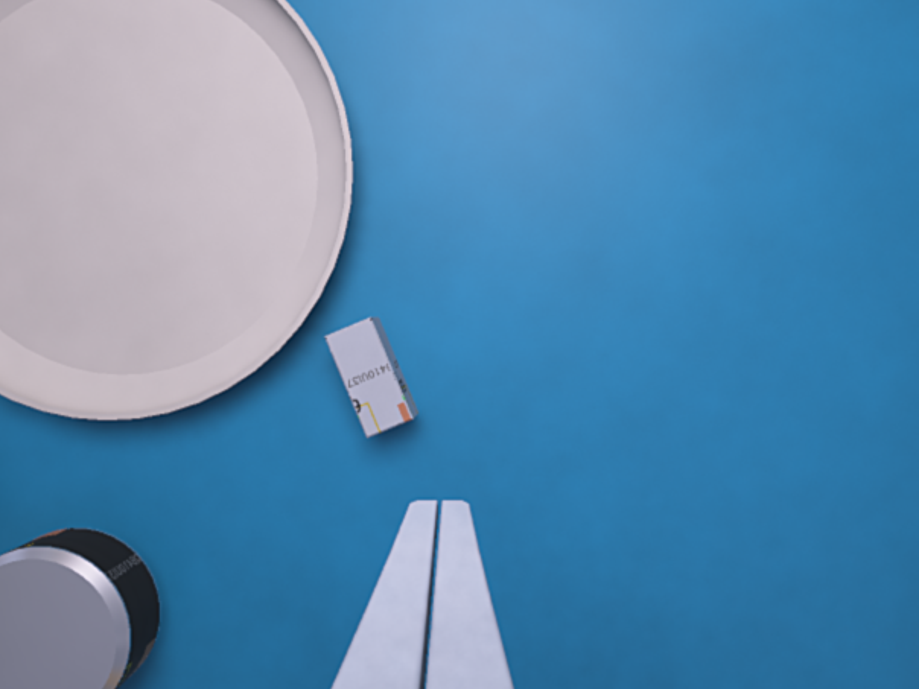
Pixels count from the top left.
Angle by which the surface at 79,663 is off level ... 0 deg
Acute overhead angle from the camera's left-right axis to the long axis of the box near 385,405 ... 67 deg
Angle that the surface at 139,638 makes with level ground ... 90 deg
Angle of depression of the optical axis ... 85 deg
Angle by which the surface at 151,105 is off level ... 0 deg
